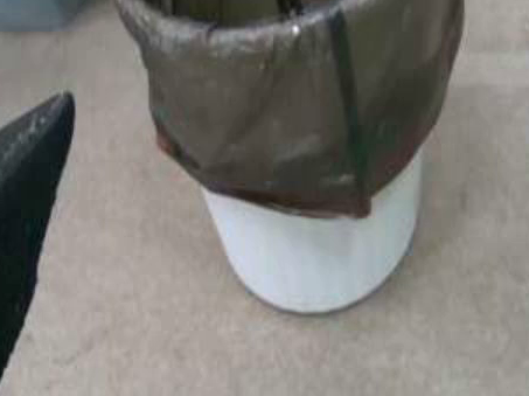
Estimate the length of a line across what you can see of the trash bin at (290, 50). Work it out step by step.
Physical size ≈ 23.4 cm
Edges: (118, 8), (446, 88)
Size in the image = sqrt((446 - 118)^2 + (88 - 8)^2) = 338 px
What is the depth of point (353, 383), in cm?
47.3
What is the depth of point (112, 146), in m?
0.721
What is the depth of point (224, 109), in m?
0.362
